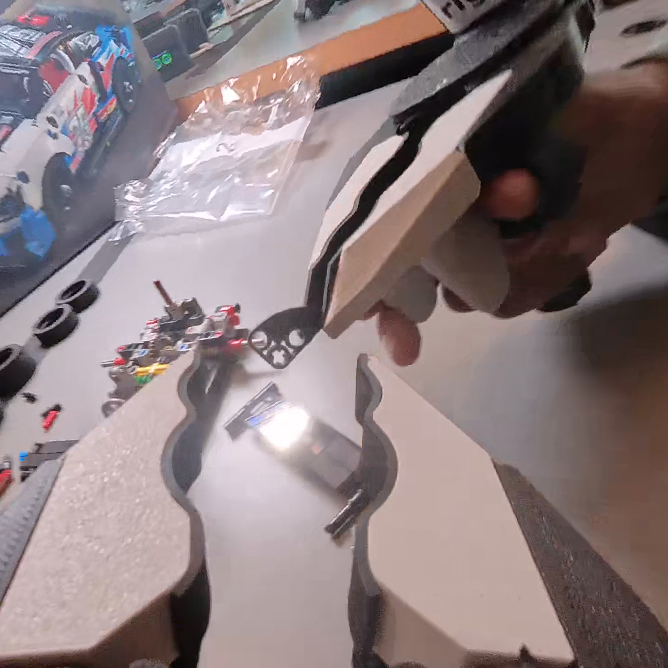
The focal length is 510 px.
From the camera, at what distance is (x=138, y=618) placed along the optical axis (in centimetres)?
5.9

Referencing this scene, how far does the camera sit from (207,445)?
280mm

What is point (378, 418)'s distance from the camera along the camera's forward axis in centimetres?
10.6

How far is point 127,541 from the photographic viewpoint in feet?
0.23

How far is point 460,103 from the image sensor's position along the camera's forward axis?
0.20 m

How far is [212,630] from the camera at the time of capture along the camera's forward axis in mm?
193

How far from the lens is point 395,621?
6.5 centimetres

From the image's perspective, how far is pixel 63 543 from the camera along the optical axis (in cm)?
6.9

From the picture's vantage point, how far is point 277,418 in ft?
0.92

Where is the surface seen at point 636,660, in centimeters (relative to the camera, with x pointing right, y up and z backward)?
(3.7, -4.1, -6.1)

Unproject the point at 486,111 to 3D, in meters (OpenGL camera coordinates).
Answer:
(0.044, 0.065, -0.172)
